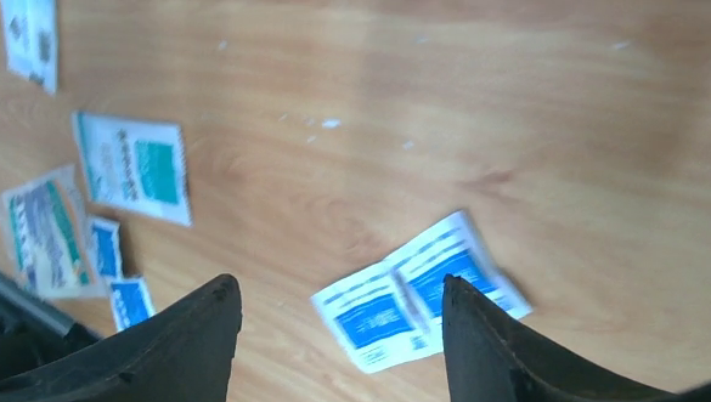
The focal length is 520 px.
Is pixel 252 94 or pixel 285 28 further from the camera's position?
pixel 252 94

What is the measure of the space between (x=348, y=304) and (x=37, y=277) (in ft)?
0.947

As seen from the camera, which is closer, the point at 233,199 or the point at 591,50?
the point at 591,50

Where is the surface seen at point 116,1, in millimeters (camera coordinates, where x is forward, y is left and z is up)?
(284, 129, 107)

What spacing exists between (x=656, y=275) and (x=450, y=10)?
11.6 centimetres

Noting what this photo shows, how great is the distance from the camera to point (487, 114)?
0.190m

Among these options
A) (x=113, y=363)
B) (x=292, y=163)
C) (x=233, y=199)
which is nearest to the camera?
(x=113, y=363)

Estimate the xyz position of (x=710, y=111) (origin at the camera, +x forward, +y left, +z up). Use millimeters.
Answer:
(154, -105, 26)

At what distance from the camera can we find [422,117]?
0.673 ft

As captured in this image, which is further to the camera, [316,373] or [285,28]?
[316,373]

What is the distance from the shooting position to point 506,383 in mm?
75

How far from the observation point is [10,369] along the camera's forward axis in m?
0.429

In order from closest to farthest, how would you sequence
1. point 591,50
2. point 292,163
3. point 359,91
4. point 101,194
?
1. point 591,50
2. point 359,91
3. point 292,163
4. point 101,194

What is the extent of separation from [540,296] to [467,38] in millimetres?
100

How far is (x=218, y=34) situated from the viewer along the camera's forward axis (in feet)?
0.822

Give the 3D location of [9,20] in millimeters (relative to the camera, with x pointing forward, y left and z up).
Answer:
(342, 226, 118)

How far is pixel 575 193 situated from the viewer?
181 millimetres

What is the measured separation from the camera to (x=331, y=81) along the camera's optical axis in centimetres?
22.4

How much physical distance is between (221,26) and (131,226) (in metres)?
0.157

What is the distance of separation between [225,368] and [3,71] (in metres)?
0.352

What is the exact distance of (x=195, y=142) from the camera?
0.281 m

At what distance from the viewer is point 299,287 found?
0.268 m

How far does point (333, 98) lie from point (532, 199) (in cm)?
9.2
